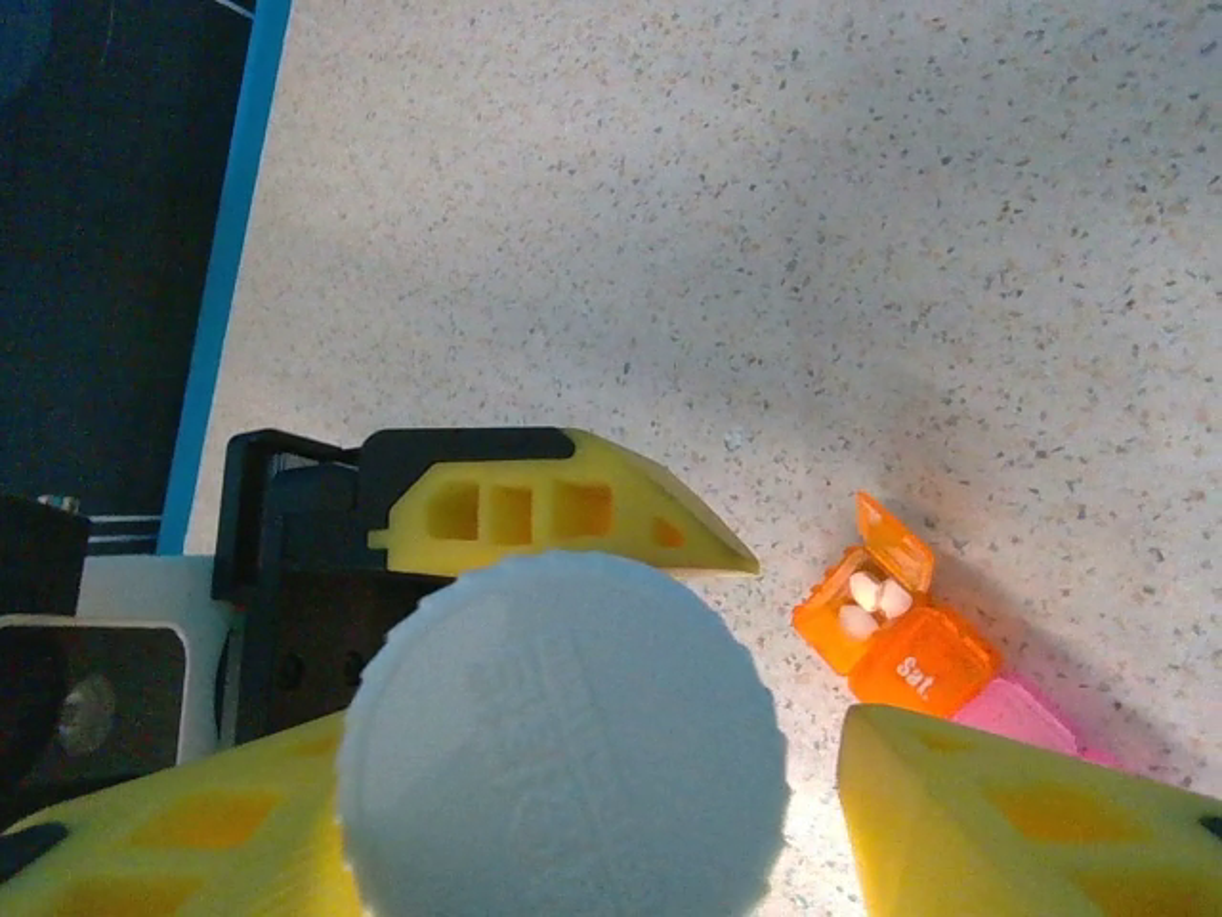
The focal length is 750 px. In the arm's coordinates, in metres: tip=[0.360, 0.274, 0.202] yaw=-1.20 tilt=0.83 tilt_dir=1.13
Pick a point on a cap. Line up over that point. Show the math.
Cap: pixel (564, 736)
Spot straight below the gripper: (962, 623)
Error right in the picture ≈ 0.014 m, ignoring height (the point only appears left of the landing spot because of the viewpoint)
Error up in the picture ≈ 0.008 m, ignoring height (the point only appears below the landing spot because of the viewpoint)
Picture right, in the arm's axes = (cos(yaw), sin(yaw)) = (cos(-1.20), sin(-1.20)) = (0.362, -0.932)
Picture up, in the arm's axes = (-sin(yaw), cos(yaw)) = (0.932, 0.362)
Move = error right × picture right + error up × picture up = 0.014 × (0.362, -0.932) + 0.008 × (0.932, 0.362) = (0.013, -0.010) m
New position = tip + move = (0.360, 0.274) + (0.013, -0.010) = (0.373, 0.264) m
Length of the move = √(0.013² + (-0.010)²) = 0.016 m
Lined up to begin with (within 0.02 m)? 0.016 < 0.02, so yes
